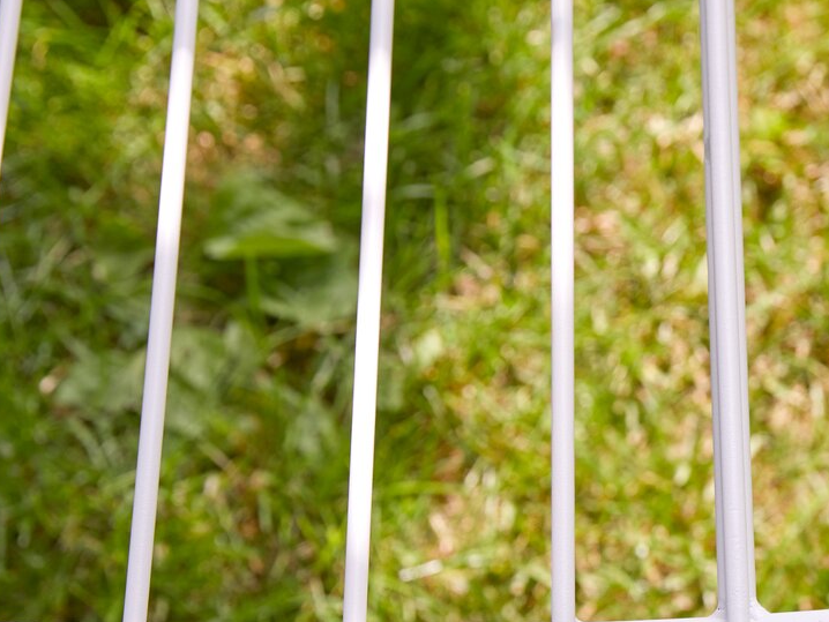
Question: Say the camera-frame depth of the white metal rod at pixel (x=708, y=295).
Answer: Approximately 0.780 m.

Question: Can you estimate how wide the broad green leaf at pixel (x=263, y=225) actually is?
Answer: Approximately 0.037 m.

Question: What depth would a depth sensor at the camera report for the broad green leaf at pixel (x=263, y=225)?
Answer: Approximately 1.228 m.

